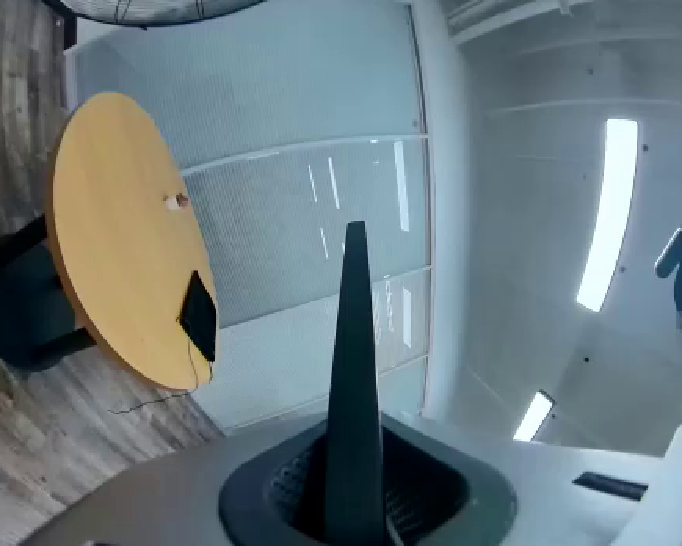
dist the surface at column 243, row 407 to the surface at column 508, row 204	3.40 metres.
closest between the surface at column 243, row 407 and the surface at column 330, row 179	The surface at column 330, row 179.
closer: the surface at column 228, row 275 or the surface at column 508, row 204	The surface at column 228, row 275.
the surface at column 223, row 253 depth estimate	1.54 metres.
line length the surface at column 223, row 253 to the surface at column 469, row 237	2.18 metres.
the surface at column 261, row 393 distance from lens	2.00 metres.
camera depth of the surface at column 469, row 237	2.18 metres.
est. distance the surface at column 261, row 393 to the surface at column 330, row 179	1.92 metres.
